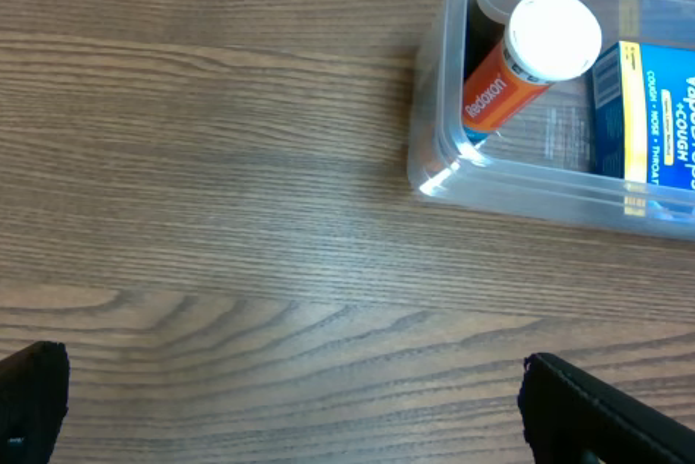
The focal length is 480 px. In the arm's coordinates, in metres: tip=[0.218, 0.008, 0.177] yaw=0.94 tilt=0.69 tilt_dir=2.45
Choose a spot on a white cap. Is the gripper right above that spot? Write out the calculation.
White cap: at (552, 40)
Spot straight below the gripper: (273, 332)
Offset right in the image: about 0.096 m
Offset up in the image: about 0.108 m
Image right, in the arm's axes = (cos(yaw), sin(yaw)) = (cos(0.94), sin(0.94)) = (0.590, 0.808)
Image up, in the arm's axes = (-sin(yaw), cos(yaw)) = (-0.808, 0.590)
Move = offset right * image right + offset up * image up = 0.096 * (0.590, 0.808) + 0.108 * (-0.808, 0.590) = (-0.031, 0.141) m
New position = tip + move = (0.218, 0.008) + (-0.031, 0.141) = (0.187, 0.149) m
Distance to move = sqrt((-0.031)^2 + 0.141^2) = 0.144 m
Lined up (within 0.02 m)? 0.144 >= 0.02, so no
